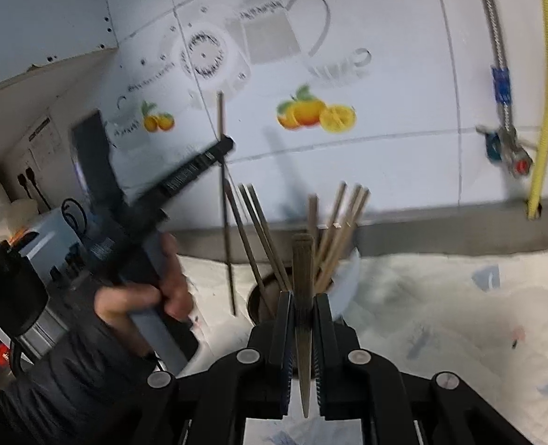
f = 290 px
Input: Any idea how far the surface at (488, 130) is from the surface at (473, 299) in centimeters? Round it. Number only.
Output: 23
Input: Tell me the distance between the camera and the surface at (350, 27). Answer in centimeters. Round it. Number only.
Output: 27
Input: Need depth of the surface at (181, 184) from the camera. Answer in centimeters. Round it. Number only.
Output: 20
